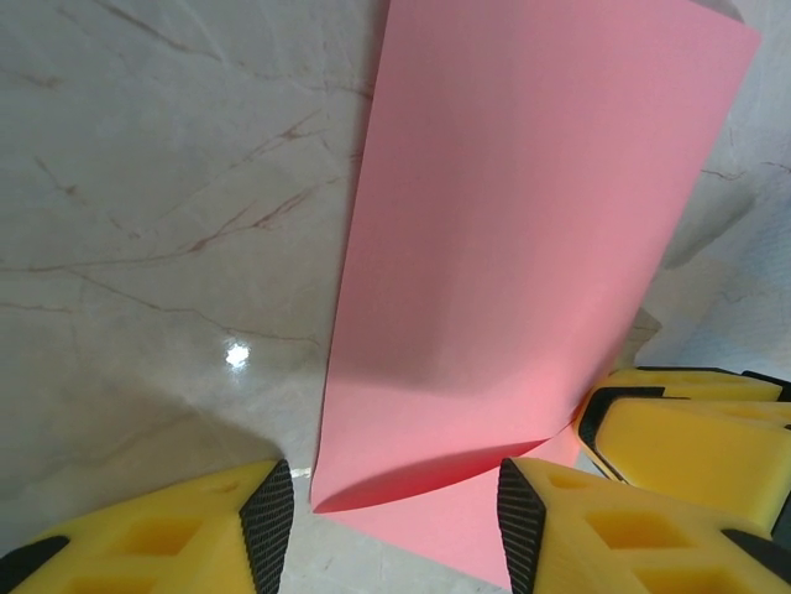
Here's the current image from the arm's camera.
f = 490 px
Compute the lateral displacement of the pink paper seen at (x=541, y=130) from the center of the fingertips. Answer in mm. Use a full sentence.
Answer:
The left/right gap between the gripper fingers and the pink paper seen at (x=541, y=130) measures 27 millimeters to the right.
Would moving the gripper 10 millimeters in its pointing direction leave it still before the pink paper seen at (x=541, y=130)?
Answer:
Yes
In the wrist cam, what up/down offset separates the end effector's pointing axis from the pink paper seen at (x=541, y=130)? Answer in mm. Use a full sentence.
Answer:
In tool coordinates, the vertical delta from the gripper's pointing axis to the pink paper seen at (x=541, y=130) is 61 millimeters up.
